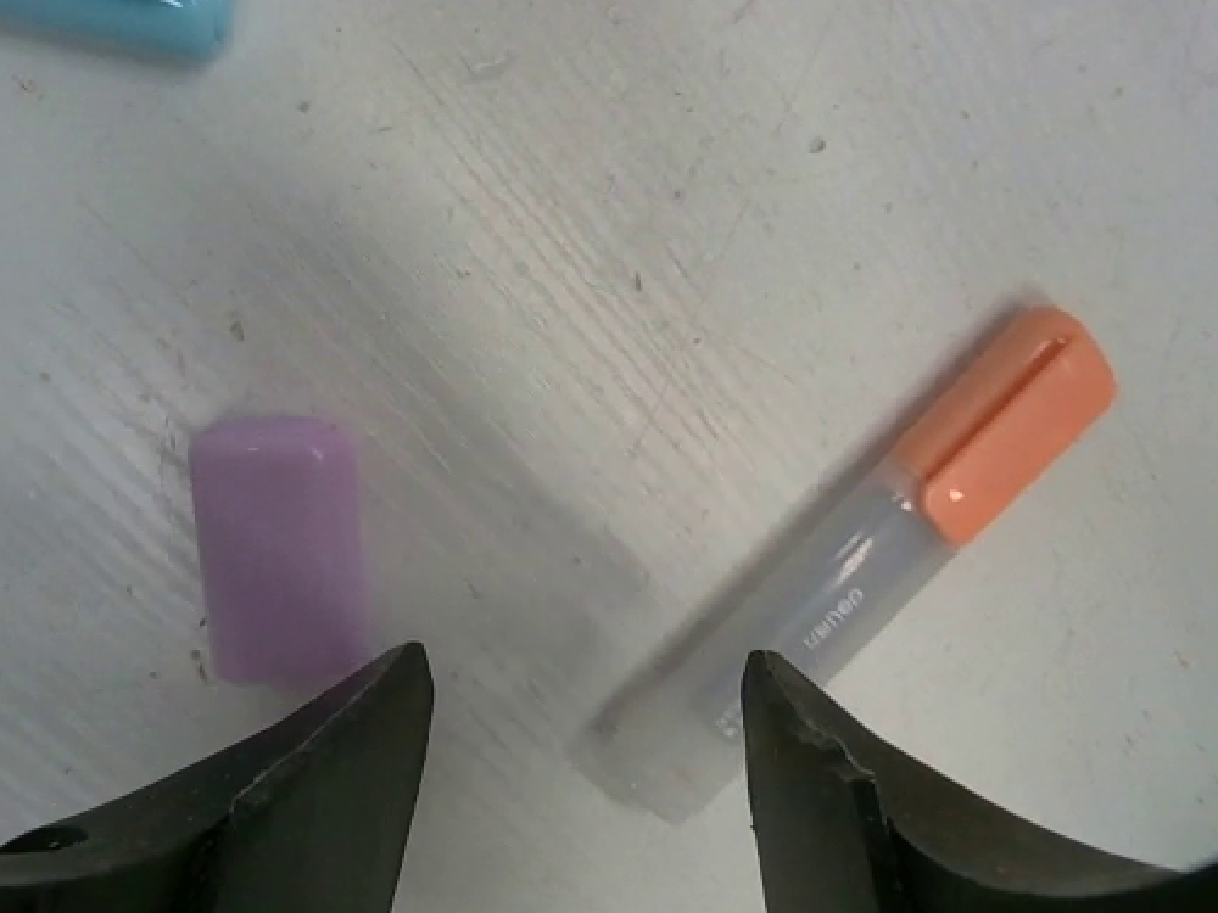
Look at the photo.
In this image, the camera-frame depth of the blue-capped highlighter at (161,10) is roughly 0.120m.
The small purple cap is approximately 0.025m in width.
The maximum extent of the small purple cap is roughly 0.044m.
